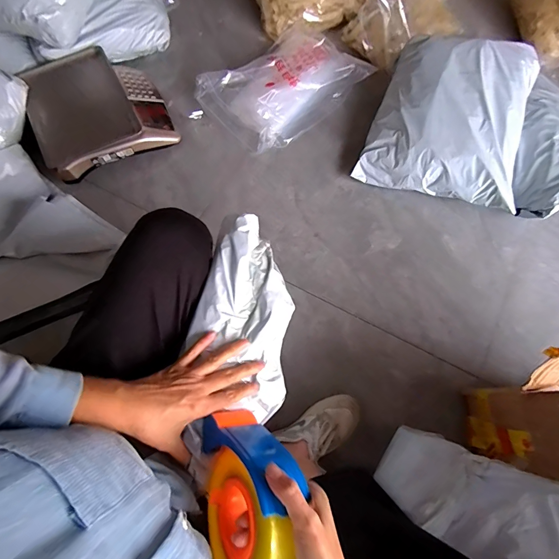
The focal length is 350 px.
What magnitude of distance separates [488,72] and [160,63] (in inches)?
35.99

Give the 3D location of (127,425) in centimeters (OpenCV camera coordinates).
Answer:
(-15.6, 14.9, 35.5)

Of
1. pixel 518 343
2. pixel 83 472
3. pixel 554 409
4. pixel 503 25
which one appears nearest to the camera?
pixel 83 472

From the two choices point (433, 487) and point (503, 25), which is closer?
point (433, 487)

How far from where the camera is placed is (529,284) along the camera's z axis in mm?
865

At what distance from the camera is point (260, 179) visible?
3.084 ft

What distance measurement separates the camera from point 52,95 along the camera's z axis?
0.885 metres

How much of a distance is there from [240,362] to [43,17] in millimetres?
945

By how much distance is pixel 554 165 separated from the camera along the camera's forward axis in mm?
844

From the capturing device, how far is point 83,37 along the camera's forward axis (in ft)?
3.026

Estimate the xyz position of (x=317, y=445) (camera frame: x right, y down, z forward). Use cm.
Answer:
(7.3, 31.6, 65.9)

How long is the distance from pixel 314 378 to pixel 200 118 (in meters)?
0.769

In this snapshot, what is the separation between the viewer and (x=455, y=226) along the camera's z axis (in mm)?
909

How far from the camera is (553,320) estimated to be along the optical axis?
830 millimetres

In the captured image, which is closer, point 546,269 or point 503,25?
point 546,269

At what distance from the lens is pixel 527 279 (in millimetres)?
869

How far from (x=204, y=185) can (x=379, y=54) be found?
0.640 metres

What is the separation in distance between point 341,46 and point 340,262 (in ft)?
2.332

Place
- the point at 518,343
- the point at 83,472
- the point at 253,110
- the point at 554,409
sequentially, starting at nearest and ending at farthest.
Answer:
the point at 83,472
the point at 554,409
the point at 518,343
the point at 253,110

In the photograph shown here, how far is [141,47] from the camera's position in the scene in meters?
0.988

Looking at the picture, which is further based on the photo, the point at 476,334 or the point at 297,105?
the point at 297,105

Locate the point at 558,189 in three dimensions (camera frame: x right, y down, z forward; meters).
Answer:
(0.673, -0.217, 0.834)

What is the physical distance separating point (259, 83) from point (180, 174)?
337 millimetres
